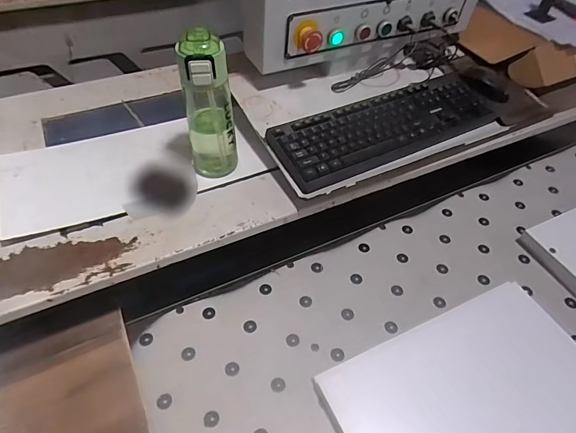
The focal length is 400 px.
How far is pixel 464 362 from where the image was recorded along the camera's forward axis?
68.6 centimetres

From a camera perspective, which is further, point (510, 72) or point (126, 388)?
point (510, 72)

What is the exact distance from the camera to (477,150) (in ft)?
2.560

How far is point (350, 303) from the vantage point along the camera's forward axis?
0.670 meters

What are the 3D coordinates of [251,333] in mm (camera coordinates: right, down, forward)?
(-57, 182, 627)

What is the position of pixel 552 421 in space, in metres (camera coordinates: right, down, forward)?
(0.403, 0.311, 0.615)

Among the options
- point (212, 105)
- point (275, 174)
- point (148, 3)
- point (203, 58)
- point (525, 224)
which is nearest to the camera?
point (203, 58)

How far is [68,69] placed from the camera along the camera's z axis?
108.5cm

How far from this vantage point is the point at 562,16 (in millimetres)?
898

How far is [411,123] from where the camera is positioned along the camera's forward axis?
0.723m

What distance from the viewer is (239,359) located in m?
0.599

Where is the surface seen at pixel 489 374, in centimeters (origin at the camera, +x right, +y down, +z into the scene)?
(33.0, 25.8, 66.3)

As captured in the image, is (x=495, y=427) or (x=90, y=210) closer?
(x=90, y=210)

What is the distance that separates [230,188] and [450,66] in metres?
0.547

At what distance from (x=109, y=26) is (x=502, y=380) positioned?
1179 mm

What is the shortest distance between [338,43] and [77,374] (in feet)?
2.239

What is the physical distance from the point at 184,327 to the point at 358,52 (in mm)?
591

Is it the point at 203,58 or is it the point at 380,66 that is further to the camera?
the point at 380,66

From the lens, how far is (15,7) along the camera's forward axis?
92.0 cm

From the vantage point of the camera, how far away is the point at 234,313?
64.6cm

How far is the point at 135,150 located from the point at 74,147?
0.107 metres

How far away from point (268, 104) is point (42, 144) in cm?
39.9

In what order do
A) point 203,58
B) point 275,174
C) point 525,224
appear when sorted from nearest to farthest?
point 203,58, point 275,174, point 525,224
